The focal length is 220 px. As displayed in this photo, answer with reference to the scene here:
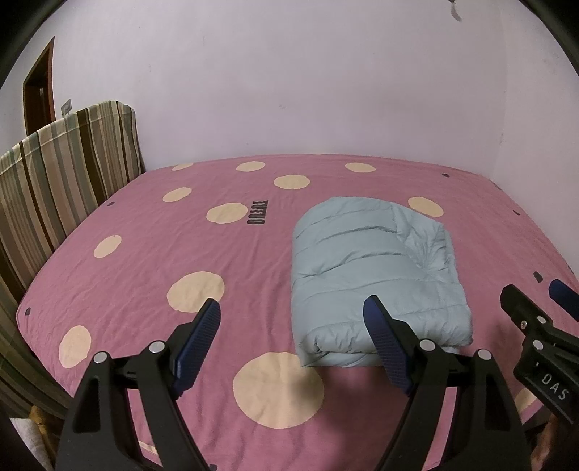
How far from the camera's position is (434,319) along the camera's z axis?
0.177 meters

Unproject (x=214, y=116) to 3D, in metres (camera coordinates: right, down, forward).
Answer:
(-0.328, -0.549, 0.797)

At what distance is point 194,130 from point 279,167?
474 millimetres

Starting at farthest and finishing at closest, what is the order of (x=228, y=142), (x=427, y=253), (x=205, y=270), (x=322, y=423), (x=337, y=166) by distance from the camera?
(x=228, y=142)
(x=337, y=166)
(x=205, y=270)
(x=427, y=253)
(x=322, y=423)

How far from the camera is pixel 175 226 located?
0.492 m

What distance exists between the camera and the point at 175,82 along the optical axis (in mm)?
689

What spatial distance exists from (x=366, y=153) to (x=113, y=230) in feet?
3.134

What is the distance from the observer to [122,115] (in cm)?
70.4

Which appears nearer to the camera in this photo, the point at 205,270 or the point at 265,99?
the point at 205,270

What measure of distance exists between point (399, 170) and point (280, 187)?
445 millimetres

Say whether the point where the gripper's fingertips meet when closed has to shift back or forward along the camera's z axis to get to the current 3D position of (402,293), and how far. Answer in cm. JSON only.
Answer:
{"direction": "forward", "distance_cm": 8.2}

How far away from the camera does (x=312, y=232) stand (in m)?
0.341

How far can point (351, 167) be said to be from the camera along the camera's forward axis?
0.719 metres

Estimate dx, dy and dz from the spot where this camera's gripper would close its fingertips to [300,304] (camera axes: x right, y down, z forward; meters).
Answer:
(0.011, 0.036, 0.132)

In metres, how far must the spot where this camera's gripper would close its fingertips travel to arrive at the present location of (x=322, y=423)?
0.160

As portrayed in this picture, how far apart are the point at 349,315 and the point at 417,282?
0.304 ft

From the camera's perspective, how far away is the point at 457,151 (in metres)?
0.729

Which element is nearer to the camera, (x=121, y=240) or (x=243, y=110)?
(x=121, y=240)

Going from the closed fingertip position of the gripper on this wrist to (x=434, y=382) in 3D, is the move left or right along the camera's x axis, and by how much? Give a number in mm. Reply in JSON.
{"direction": "right", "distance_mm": 48}

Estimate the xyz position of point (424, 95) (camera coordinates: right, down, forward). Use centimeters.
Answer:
(53.8, -60.6, 62.5)

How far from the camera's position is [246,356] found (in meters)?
0.244

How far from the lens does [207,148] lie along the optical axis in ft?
2.909

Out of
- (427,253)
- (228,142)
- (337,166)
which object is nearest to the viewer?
(427,253)

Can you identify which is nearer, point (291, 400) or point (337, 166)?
point (291, 400)

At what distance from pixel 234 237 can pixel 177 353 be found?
1.267ft

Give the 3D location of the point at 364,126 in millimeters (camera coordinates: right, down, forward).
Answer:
(290, -473, 760)

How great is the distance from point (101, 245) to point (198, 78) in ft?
2.482
